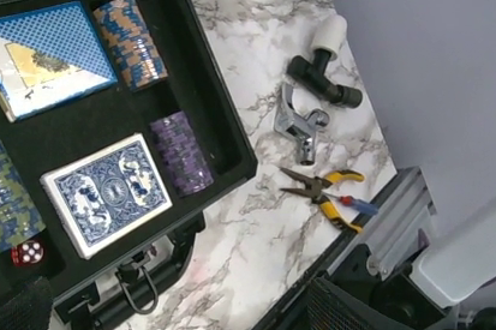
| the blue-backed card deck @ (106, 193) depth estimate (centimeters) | 35.4 |
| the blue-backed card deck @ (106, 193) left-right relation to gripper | left |
